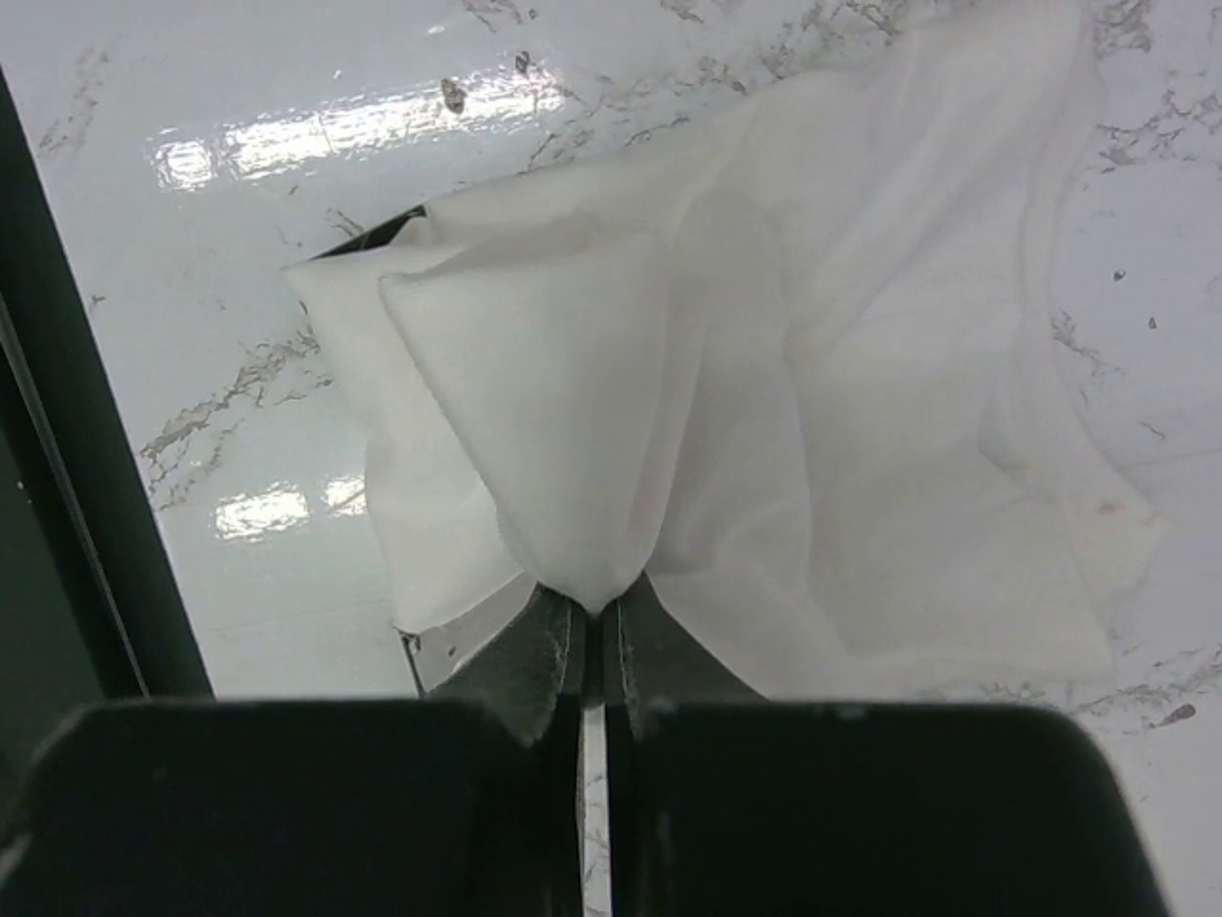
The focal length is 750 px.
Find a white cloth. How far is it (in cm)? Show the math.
Position in the image: (732, 358)
Edge pixels: (372, 437), (1048, 337)
Size in pixels = sqrt((1048 - 372)^2 + (437 - 337)^2) = 683 px
Physical size: about 23.8 cm
Distance = focal length * physical size / size in pixels = 750 * 23.8 / 683 = 26.1 cm
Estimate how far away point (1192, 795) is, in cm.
31.6
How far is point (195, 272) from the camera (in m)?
0.252
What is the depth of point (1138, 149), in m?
0.252
